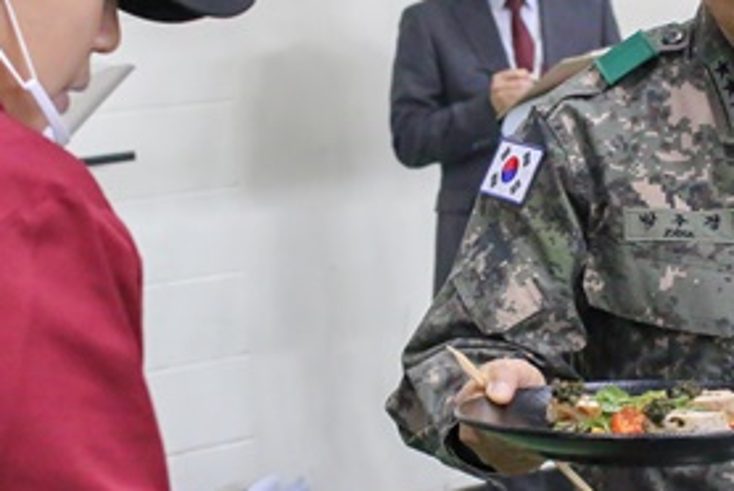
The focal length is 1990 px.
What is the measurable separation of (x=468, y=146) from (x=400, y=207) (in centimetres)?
65

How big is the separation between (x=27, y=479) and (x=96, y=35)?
0.35 meters

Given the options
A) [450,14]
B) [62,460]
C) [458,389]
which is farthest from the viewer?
[450,14]

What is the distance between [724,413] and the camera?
1.83 m

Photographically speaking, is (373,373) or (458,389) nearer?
(458,389)

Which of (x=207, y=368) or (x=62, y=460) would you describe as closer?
(x=62, y=460)

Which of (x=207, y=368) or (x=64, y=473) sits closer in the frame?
(x=64, y=473)

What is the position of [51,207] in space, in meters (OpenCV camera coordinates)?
(-0.19, -0.02, 1.19)

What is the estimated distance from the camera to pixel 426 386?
76.4 inches

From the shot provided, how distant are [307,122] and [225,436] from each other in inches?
32.1

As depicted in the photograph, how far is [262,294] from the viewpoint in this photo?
5022 millimetres

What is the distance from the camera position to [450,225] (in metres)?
4.77

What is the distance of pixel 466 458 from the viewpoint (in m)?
1.94

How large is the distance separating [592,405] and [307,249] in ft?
10.7

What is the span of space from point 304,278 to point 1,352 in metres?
3.94

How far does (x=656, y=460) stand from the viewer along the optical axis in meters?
1.69

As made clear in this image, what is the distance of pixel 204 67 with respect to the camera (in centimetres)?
481

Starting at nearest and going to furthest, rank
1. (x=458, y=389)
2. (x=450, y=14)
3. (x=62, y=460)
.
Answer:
(x=62, y=460) < (x=458, y=389) < (x=450, y=14)

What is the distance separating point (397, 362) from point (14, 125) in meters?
4.07

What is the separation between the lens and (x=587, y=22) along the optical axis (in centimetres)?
486

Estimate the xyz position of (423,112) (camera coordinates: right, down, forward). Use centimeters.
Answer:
(13, -32, 470)

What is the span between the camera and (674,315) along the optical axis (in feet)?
6.34

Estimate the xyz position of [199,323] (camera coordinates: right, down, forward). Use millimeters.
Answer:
(-414, 192, 4922)
